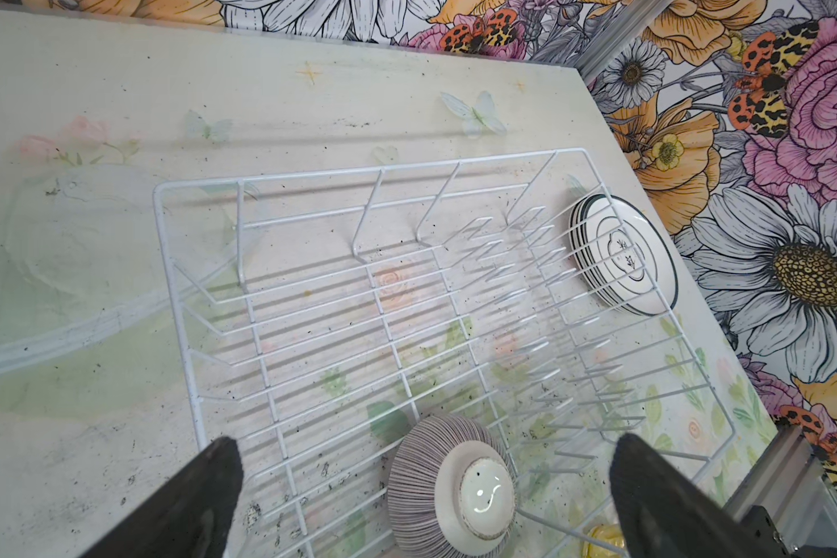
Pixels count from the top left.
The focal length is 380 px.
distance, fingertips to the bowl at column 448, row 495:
22.3 centimeters
